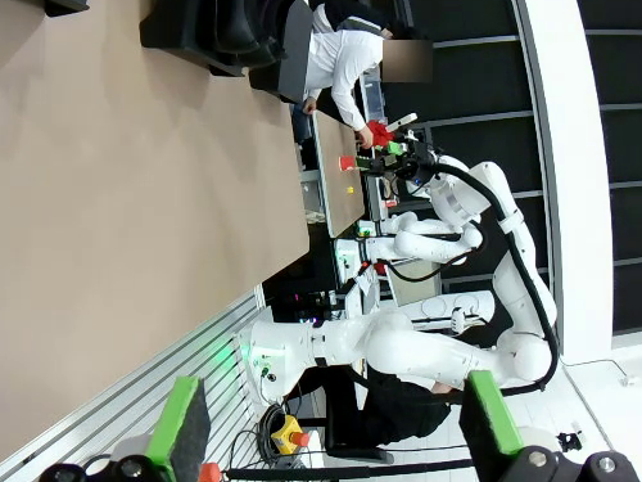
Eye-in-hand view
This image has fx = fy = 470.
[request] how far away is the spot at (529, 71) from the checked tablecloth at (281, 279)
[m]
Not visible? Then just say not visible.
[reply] not visible
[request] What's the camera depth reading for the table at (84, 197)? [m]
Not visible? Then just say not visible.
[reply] 0.44 meters
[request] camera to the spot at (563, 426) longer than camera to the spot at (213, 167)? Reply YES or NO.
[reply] YES
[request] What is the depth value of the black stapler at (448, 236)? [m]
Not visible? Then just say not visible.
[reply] not visible
